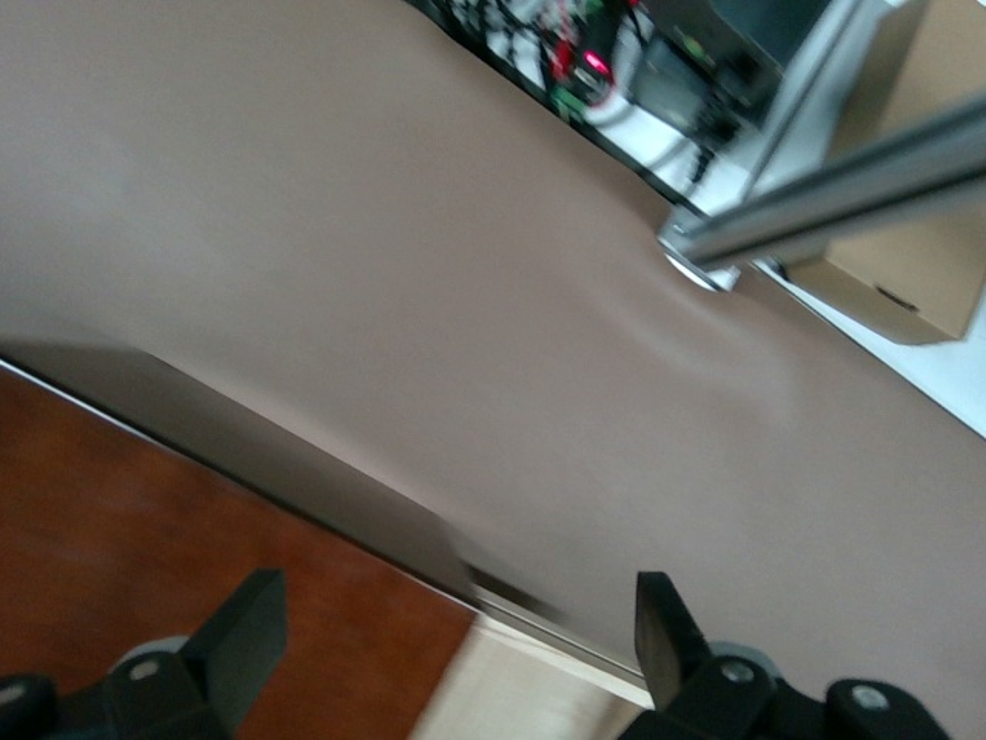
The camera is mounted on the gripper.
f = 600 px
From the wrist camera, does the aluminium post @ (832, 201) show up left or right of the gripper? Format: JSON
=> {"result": "right"}
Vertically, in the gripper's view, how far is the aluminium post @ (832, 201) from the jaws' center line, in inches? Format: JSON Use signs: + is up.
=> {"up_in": 5.6}
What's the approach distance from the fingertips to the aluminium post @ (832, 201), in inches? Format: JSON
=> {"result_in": 6.4}
